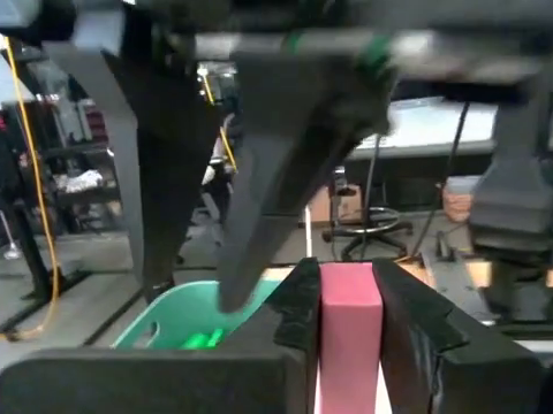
Q1. From where the camera stands, is the spot at pixel column 36, row 265 or the pink block seen at column 348, row 334 closer?
A1. pink block seen at column 348, row 334

Q2. Between the spot at pixel column 545, row 246 and the pink block seen at column 348, row 334, how far is it (cm)? Just the number.
A2. 32

Q3. Measure the spot at pixel column 165, row 234 to the spot at pixel column 36, row 265, straight line. [cm] Just the number.
A3. 288

Q4. The spot at pixel column 209, row 244 vs the spot at pixel column 165, row 234: how much deeper into the scene is the first (cm)? Just the number.
A4. 278

Q5. what is distance between the spot at pixel column 6, row 271 and the spot at pixel column 24, row 120
[cm] Just the number.
A5. 183

Q6. Is the camera more than 20cm away from the spot at pixel column 545, row 246? (yes/no)
A6. yes

Q7. Give me the depth of the spot at pixel column 365, row 27. [cm] Just the number.
A7. 9

Q8. Depth to the spot at pixel column 6, row 271, please. [cm] Just the number.
A8. 307

